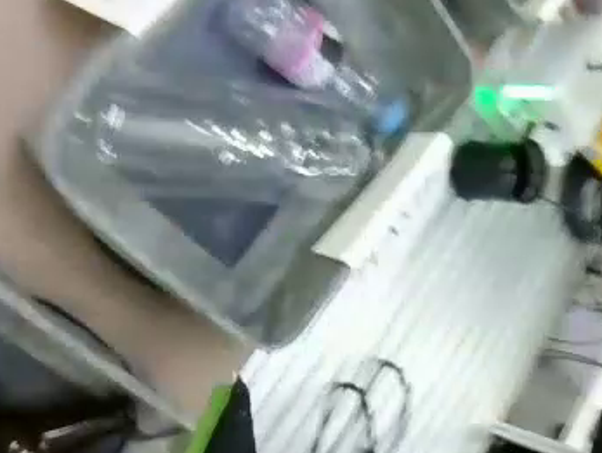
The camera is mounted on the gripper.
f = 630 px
Between the spot at (583, 139) and the spot at (526, 23), the lens is nearest to the spot at (526, 23).
The image puts the spot at (327, 361) at a depth of 718 millimetres.
Of the spot at (188, 101) and the spot at (45, 325), the one farther from the camera is the spot at (188, 101).
The camera depth at the spot at (240, 122) is 477 millimetres.
